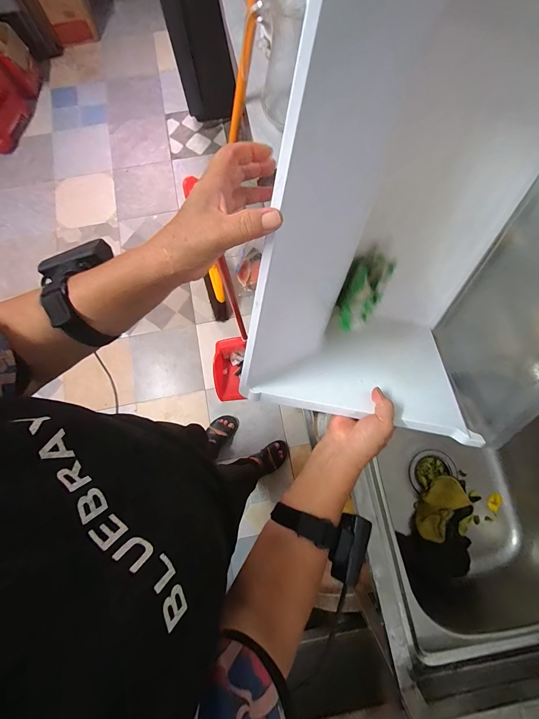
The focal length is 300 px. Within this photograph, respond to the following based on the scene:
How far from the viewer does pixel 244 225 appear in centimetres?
23.1

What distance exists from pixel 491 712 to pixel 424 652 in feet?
0.300

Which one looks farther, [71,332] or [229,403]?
[229,403]

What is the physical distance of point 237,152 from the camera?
0.256 meters

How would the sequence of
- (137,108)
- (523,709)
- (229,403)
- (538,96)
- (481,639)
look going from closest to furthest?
(538,96)
(523,709)
(481,639)
(229,403)
(137,108)

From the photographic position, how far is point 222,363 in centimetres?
126.4

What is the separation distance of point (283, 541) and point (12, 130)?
2.299 meters

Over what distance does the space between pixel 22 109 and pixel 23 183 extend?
0.411 metres

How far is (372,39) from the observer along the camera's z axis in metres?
0.257

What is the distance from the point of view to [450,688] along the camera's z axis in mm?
475

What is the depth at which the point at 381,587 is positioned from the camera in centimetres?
50.2

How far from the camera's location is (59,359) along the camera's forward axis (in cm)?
30.6

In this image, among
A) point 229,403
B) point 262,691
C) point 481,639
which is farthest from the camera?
point 229,403

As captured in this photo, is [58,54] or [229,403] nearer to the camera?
[229,403]

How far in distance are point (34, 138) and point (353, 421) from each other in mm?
2200

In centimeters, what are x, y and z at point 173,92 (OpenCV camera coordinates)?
(-50.1, -139.5, 156.3)

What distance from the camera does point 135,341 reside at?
133.5cm

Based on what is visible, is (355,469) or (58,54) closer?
(355,469)

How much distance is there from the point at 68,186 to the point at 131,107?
1.867ft

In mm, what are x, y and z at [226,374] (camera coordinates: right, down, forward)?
(-184, 66, 1279)

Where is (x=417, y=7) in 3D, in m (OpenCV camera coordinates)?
(0.121, -0.290, 0.246)

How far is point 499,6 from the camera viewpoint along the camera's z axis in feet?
0.885

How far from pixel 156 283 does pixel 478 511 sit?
824 mm
